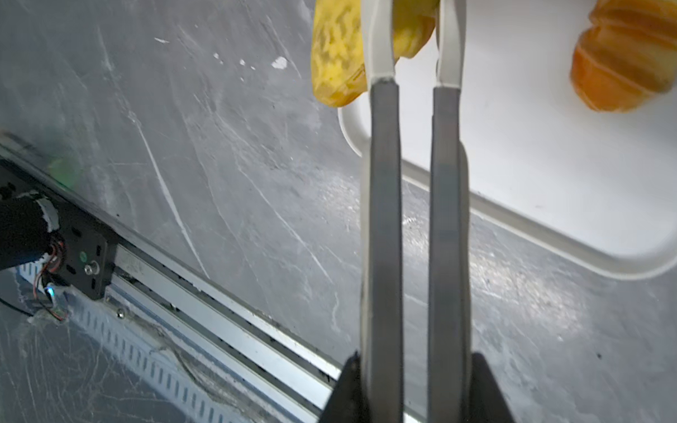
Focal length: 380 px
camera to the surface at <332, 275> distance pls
0.303 m
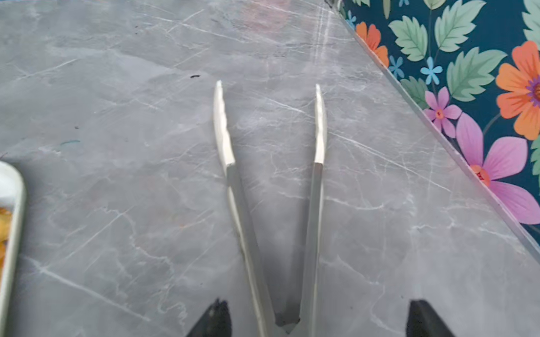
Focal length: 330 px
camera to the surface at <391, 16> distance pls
0.418 m
